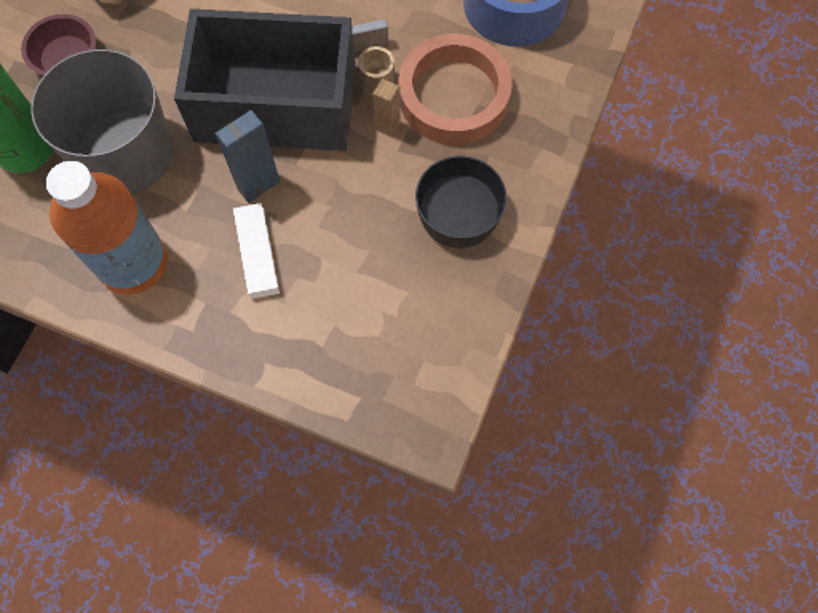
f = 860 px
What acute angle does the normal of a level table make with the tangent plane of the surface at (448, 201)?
90°
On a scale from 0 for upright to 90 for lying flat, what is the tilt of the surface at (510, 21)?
0°
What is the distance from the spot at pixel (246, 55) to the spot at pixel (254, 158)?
13.6 centimetres
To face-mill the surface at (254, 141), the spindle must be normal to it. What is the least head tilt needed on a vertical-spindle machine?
90°
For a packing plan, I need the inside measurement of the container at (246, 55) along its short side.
7.4 centimetres
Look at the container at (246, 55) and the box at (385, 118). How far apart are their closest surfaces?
2.3 centimetres
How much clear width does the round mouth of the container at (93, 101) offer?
9.5 centimetres
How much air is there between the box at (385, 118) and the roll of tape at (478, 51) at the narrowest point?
0.6 centimetres
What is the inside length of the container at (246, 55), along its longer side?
12.3 centimetres
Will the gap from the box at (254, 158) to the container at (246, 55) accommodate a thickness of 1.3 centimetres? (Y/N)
Y
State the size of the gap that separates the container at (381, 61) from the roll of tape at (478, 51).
0.5 centimetres
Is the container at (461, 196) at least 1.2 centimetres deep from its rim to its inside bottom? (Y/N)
Y
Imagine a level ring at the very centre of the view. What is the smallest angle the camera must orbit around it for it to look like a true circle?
19°
